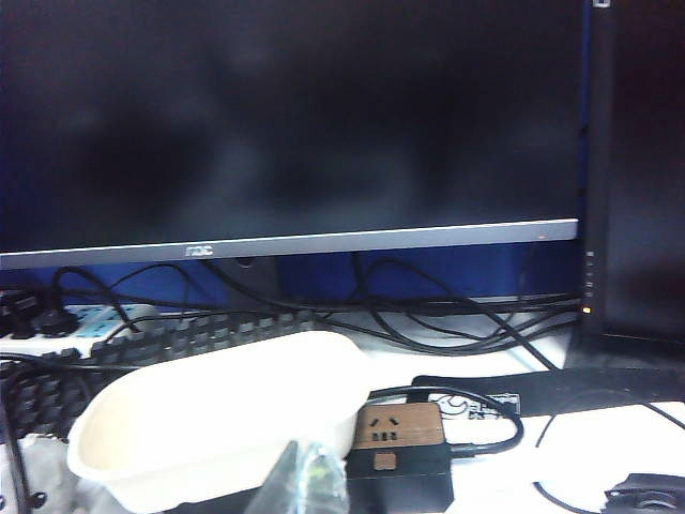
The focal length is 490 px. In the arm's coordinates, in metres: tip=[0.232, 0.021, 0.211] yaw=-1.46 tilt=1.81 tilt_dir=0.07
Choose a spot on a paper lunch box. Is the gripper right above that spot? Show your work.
Paper lunch box: at (204, 429)
Going straight down, the gripper lands: below the picture
Gap right in the picture ≈ -0.122 m
Gap up in the picture ≈ 0.226 m
Picture right, in the arm's axes = (cos(yaw), sin(yaw)) = (cos(-1.46), sin(-1.46)) = (0.111, -0.994)
Picture up, in the arm's axes = (-sin(yaw), cos(yaw)) = (0.994, 0.111)
Move = gap right × picture right + gap up × picture up = -0.122 × (0.111, -0.994) + 0.226 × (0.994, 0.111) = (0.211, 0.146) m
Goal = tip + move = (0.232, 0.021) + (0.211, 0.146) = (0.443, 0.167) m
Distance to move = √(0.211² + 0.146²) = 0.257 m
Lined up (within 0.02 m)? 0.257 ≥ 0.02, so no
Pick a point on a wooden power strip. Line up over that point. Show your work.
Wooden power strip: at (398, 432)
Going straight down, the gripper lands: below the picture
Gap right in the picture ≈ 0.021 m
Gap up in the picture ≈ 0.207 m
Picture right, in the arm's axes = (cos(yaw), sin(yaw)) = (cos(-1.46), sin(-1.46)) = (0.111, -0.994)
Picture up, in the arm's axes = (-sin(yaw), cos(yaw)) = (0.994, 0.111)
Move = gap right × picture right + gap up × picture up = 0.021 × (0.111, -0.994) + 0.207 × (0.994, 0.111) = (0.208, 0.002) m
Goal = tip + move = (0.232, 0.021) + (0.208, 0.002) = (0.440, 0.023) m
Distance to move = √(0.208² + 0.002²) = 0.208 m
Lined up before the move (within 0.02 m)? 0.208 ≥ 0.02, so no
